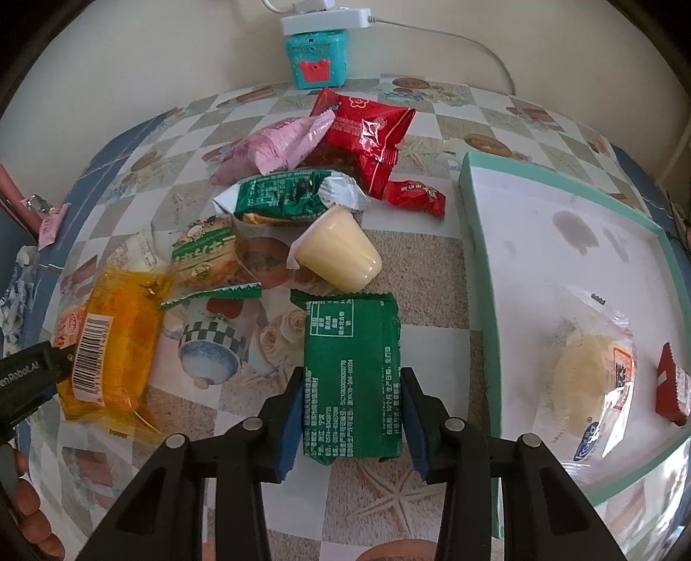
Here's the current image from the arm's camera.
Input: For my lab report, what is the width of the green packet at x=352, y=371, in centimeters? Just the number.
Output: 4.0
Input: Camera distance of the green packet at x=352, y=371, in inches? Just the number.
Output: 4.2
